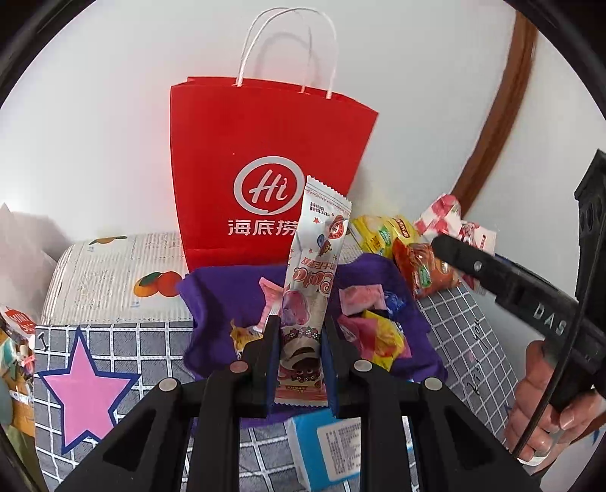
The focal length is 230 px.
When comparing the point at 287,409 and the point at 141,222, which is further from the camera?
the point at 141,222

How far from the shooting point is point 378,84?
0.293 m

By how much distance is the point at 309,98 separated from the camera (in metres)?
0.191

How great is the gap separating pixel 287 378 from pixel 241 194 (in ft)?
0.708

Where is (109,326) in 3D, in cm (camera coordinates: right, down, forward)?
(-26.0, 8.7, 23.3)

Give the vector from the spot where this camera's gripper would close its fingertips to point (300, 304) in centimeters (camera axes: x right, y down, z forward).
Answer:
(0.1, -1.6, -2.5)

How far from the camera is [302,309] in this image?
0.346 ft

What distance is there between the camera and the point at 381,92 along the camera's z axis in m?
0.307

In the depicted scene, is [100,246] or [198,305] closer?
[198,305]

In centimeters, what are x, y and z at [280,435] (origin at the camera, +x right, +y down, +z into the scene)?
(-2.1, 20.0, 21.5)

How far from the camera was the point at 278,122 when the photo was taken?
0.204 m

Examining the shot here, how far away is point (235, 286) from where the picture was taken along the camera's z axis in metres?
0.316

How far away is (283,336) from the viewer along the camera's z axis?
10.4cm

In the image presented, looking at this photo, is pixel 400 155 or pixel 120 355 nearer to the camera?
pixel 120 355

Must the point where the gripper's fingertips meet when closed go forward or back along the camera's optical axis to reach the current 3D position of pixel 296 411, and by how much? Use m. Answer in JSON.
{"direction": "forward", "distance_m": 0.082}

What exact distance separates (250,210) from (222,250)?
0.080 m

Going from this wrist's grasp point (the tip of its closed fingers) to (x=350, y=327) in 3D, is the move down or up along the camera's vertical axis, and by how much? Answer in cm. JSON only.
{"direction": "down", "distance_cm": 4.9}

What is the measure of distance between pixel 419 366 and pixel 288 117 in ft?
1.194

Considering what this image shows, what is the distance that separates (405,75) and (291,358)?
1.521 ft

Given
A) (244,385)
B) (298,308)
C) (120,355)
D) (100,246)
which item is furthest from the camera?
(100,246)

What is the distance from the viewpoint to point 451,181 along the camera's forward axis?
0.538m

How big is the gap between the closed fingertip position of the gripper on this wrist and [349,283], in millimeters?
264

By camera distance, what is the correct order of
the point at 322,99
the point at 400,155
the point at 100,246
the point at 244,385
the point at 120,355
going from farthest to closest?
the point at 400,155 > the point at 100,246 > the point at 120,355 > the point at 322,99 > the point at 244,385

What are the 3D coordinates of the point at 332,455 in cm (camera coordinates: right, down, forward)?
(3.3, 18.6, 16.5)

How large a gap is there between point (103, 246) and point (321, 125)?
16.31 inches

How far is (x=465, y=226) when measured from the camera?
145 mm
